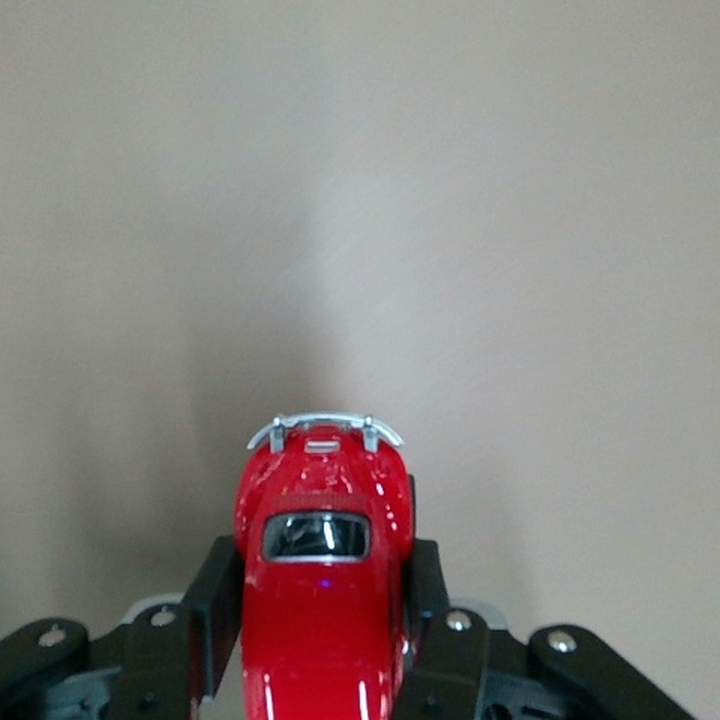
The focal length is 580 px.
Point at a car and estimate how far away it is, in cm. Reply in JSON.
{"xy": [320, 578], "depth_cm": 12.5}
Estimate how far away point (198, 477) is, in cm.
23.5
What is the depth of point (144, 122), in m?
0.228
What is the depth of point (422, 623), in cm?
12.0
